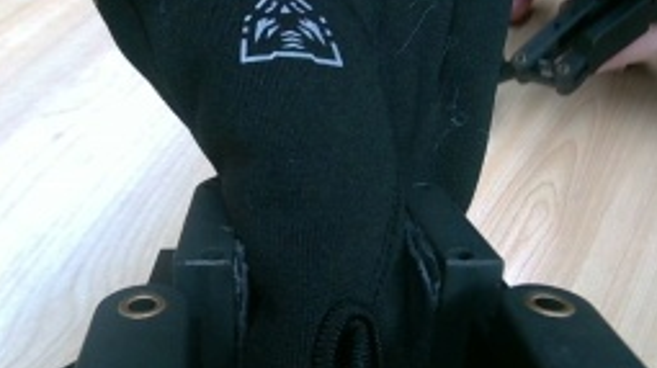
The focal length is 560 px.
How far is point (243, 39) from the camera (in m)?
0.10
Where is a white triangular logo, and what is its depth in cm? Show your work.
Location: (289, 29)
Edge pixels: (244, 23), (331, 26)
Size in pixels = √((331 − 244)² + (26 − 23)²) = 87 px
Physical size ≈ 1.5 cm
Distance = focal length × physical size ÷ size in pixels = 560 × 1.5 ÷ 87 = 9.7 cm
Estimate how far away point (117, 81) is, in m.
0.29
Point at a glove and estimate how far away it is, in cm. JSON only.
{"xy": [310, 153], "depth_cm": 8.9}
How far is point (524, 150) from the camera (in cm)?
33.2
